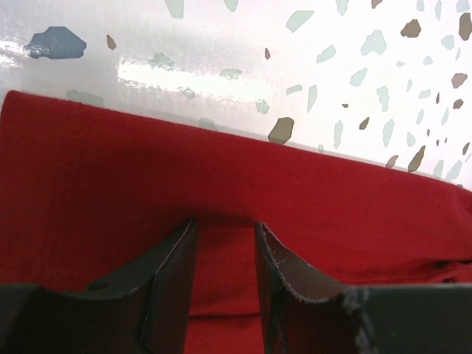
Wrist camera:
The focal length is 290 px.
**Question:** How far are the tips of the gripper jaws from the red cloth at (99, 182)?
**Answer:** roughly 6.3 centimeters

